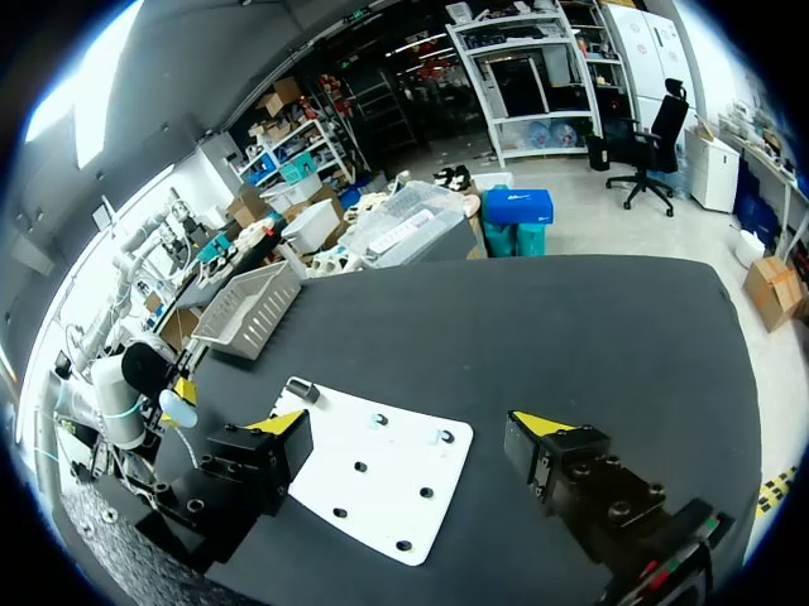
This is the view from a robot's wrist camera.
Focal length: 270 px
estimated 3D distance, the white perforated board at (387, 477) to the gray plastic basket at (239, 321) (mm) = 658
